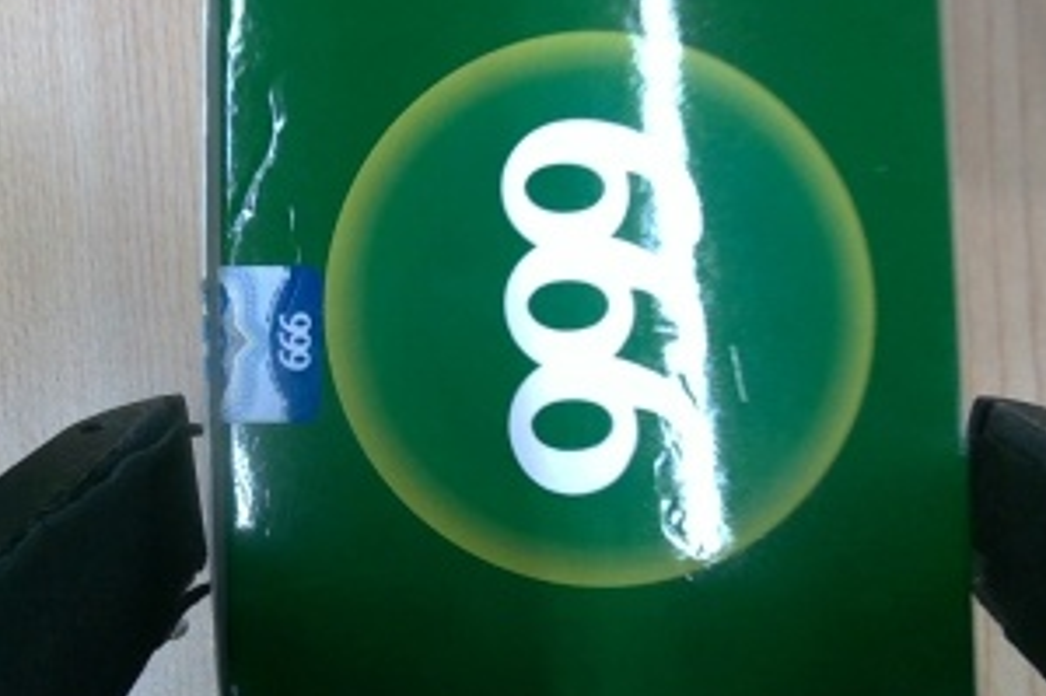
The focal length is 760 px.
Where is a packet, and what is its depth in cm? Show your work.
Pixel: (589, 442)
Opposite edges: (216, 360), (954, 342)
Span in the image = sqrt((954 - 216)^2 + (360 - 342)^2) = 738 px
True span: about 7.6 cm
Depth = focal length * true span / span in the image = 760 * 7.6 / 738 = 7.8 cm
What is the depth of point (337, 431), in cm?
7.7
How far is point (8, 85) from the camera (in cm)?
14.6
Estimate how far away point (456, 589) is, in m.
0.08
